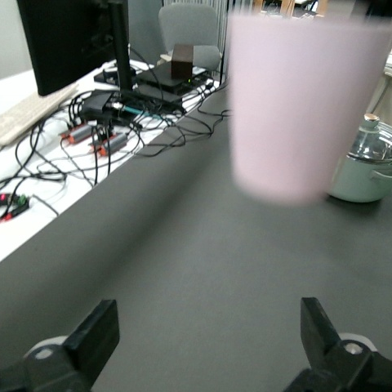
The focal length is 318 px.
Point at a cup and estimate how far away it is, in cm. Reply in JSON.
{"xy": [306, 106], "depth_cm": 23.7}
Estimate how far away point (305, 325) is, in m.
0.141
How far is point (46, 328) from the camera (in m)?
0.493
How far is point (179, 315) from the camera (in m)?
0.535
